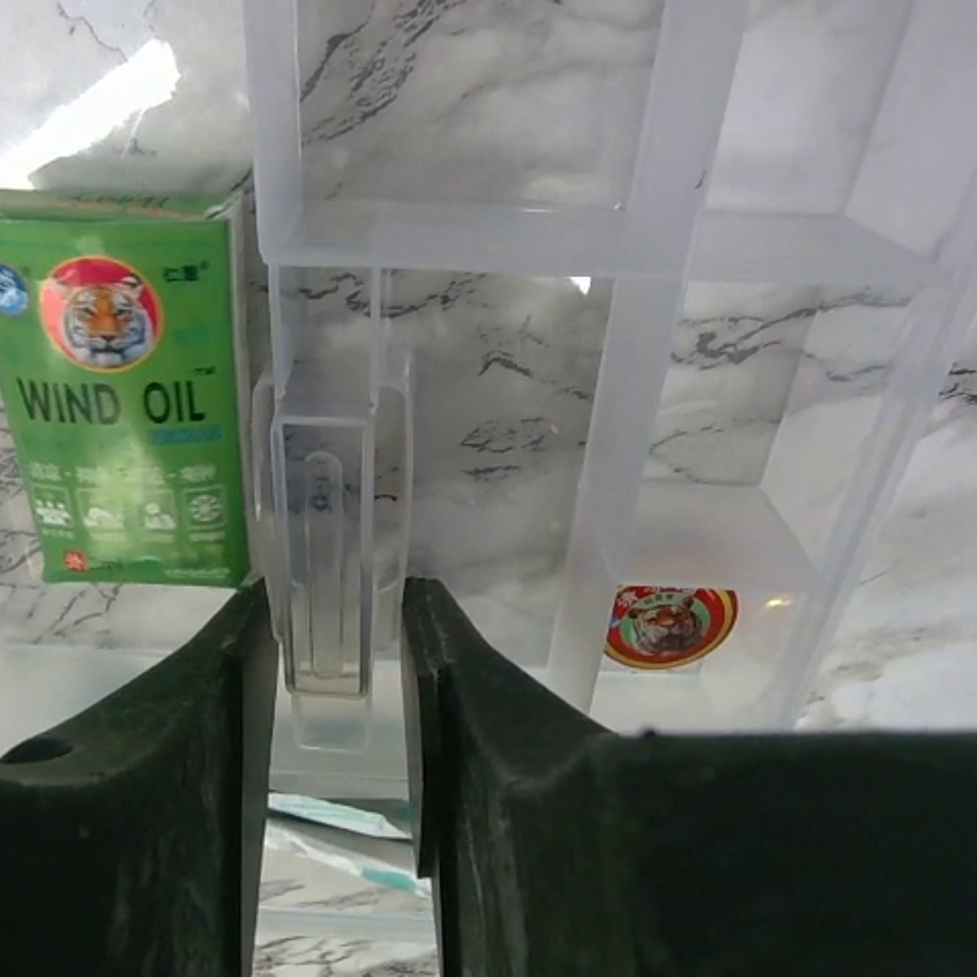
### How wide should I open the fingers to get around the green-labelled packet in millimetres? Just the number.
35

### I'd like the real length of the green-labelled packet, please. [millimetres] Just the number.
57

